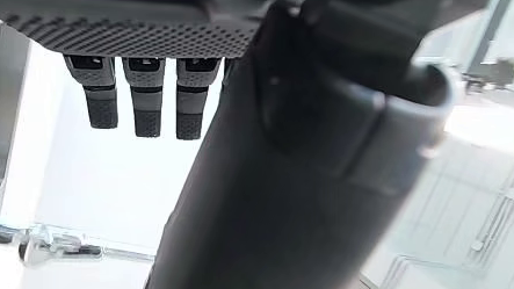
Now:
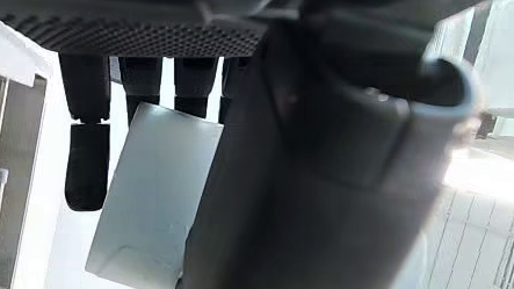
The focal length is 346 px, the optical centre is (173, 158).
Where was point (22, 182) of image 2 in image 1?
[14, 57]
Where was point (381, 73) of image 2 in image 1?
on the gripper
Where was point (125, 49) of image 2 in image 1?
on the gripper
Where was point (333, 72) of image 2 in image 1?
on the gripper
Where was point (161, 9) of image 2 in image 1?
on the gripper
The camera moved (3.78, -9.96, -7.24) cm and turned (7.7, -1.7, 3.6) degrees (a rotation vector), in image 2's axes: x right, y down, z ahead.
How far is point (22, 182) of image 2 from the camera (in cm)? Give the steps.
Same point in image 1: (14, 57)
Lens distortion: small
With the camera's turn undone = (14, 57) rotated by (-7.7, 1.7, -3.6) degrees = (26, 116)
Shift in y = 116 - 182 = -66 px
Pixels from centre = 116 - 158 = -42 px
Depth = (focal length * move down - pixels from centre * move ahead) / shift = (346 * (-9.96) - (-42) * (-7.24)) / (-66) = (-3446.16 - 304.08) / (-66) = -3750.24 / (-66) = 56.8 cm
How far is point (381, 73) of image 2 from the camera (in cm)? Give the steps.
Same point in image 1: it moves with the camera, so can't triangulate
Depth: about 5.0 cm
